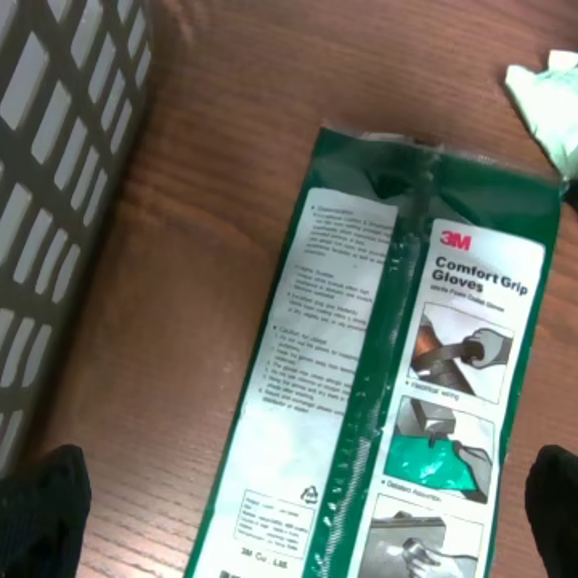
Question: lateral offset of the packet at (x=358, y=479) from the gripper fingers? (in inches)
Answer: right: 1.0 inches

